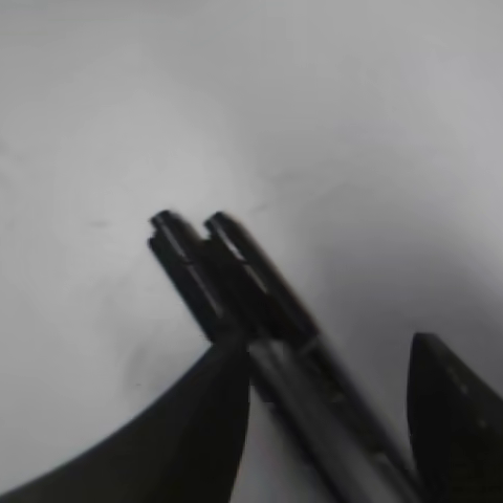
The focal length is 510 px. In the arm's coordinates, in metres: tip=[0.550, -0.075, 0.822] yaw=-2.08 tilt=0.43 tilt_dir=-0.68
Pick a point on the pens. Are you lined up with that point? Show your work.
Pens: pixel (256, 266)
Where the gripper would land: (313, 339)
Error right in the picture: about -0.019 m
Error up in the picture: about 0.023 m
Picture right, in the arm's axes = (cos(yaw), sin(yaw)) = (cos(-2.08), sin(-2.08)) = (-0.487, -0.873)
Picture up, in the arm's axes = (-sin(yaw), cos(yaw)) = (0.873, -0.487)
Move = error right * picture right + error up * picture up = -0.019 * (-0.487, -0.873) + 0.023 * (0.873, -0.487) = (0.029, 0.005) m
Target = tip + move = (0.550, -0.075) + (0.029, 0.005) = (0.579, -0.070) m
Length of the move = sqrt(0.029^2 + 0.005^2) = 0.029 m
Lined up (within 0.02 m)? 0.029 >= 0.02, so no
